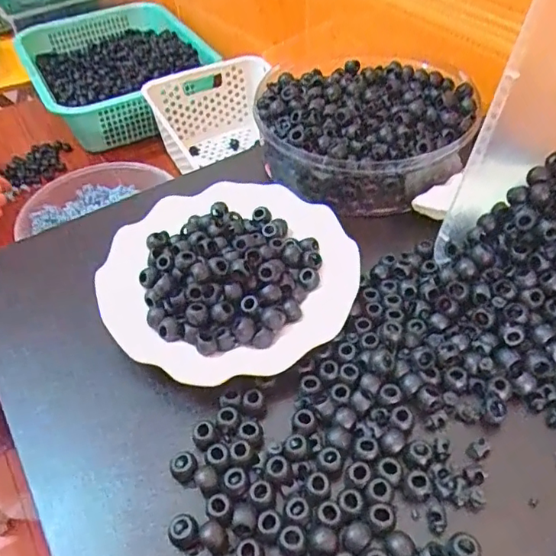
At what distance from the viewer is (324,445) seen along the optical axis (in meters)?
0.30

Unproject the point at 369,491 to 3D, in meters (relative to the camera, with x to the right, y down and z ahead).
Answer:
(0.049, 0.115, 0.285)

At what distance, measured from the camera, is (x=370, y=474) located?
290 mm

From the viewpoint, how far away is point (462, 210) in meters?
0.38

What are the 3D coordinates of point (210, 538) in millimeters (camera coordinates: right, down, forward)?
(-35, 135, 274)

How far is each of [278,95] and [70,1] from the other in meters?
1.06

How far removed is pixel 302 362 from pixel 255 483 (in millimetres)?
82

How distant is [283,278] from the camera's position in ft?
1.21

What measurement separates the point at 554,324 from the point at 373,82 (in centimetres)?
26.5

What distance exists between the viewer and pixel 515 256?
35.8 cm

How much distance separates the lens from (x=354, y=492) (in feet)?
0.93

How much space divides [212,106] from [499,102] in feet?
2.18

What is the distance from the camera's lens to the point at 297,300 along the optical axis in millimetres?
373

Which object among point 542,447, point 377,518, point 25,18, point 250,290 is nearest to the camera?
point 377,518

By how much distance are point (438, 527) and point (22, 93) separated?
1283 millimetres

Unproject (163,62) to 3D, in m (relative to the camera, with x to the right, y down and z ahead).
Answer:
(-0.207, -0.388, 0.953)

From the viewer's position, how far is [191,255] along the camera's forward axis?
0.38 m

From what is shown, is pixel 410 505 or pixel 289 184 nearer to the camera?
pixel 410 505

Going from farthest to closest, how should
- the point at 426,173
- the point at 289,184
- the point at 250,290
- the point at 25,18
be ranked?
the point at 25,18 > the point at 289,184 > the point at 426,173 > the point at 250,290

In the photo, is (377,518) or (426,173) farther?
(426,173)

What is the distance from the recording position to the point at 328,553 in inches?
10.50

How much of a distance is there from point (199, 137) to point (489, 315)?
70.9cm

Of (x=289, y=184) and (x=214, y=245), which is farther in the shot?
(x=289, y=184)
